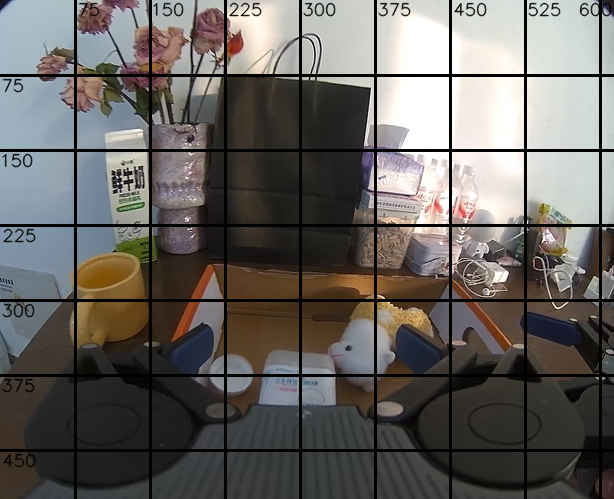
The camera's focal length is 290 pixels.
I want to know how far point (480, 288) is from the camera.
505 mm
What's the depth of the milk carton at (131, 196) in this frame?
402 mm
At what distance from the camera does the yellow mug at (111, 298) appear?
260 mm
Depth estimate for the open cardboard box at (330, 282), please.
360 mm
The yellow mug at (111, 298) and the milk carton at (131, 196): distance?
216 mm
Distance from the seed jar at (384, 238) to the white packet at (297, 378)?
354 mm
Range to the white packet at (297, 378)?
228 mm
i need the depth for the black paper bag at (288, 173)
468 mm
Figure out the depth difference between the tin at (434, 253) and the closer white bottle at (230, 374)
272 mm
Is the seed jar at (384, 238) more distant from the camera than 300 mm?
yes
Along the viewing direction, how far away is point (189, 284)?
423 mm
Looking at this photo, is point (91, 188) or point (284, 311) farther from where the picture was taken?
point (91, 188)
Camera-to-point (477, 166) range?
589 mm
